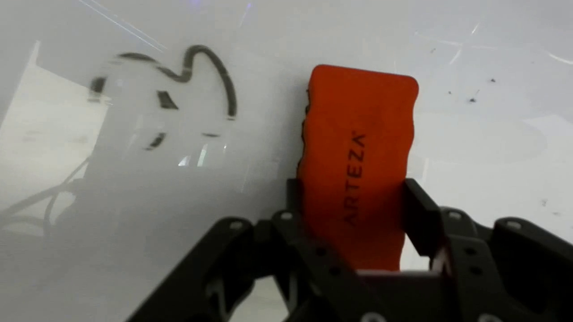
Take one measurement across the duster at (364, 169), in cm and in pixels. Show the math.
True size: about 5.1 cm
Opposite edges: (299, 163), (406, 173)
Size in the image = sqrt((406 - 299)^2 + (173 - 163)^2) = 107 px
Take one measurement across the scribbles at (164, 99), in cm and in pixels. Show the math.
True size: about 1.0 cm
Opposite edges: (158, 90), (170, 109)
Size in the image = sqrt((170 - 158)^2 + (109 - 90)^2) = 22 px
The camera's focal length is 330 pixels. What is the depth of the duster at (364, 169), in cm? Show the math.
Distance from the camera = focal length * true size / size in the image = 330 * 5.1 / 107 = 15.7 cm
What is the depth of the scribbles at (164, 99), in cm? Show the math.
Distance from the camera = focal length * true size / size in the image = 330 * 1.0 / 22 = 15.0 cm
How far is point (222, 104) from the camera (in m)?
0.17
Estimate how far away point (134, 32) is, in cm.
15.7
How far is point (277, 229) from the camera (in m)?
0.12
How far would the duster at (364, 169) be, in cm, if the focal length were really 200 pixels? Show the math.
Distance from the camera = focal length * true size / size in the image = 200 * 5.1 / 107 = 9.5 cm
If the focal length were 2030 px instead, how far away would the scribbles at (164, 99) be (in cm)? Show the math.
Distance from the camera = focal length * true size / size in the image = 2030 * 1.0 / 22 = 92.3 cm
